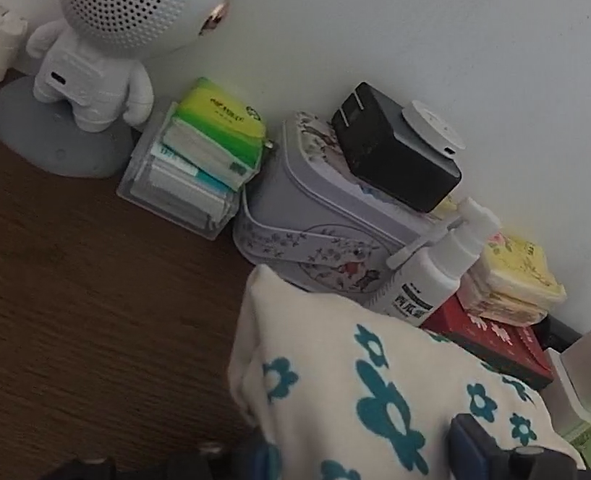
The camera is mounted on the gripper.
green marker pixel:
Not visible.
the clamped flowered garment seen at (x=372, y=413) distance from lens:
0.132 m.
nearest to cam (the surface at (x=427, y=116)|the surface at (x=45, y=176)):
The surface at (x=45, y=176).
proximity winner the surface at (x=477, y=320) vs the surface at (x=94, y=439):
The surface at (x=94, y=439).
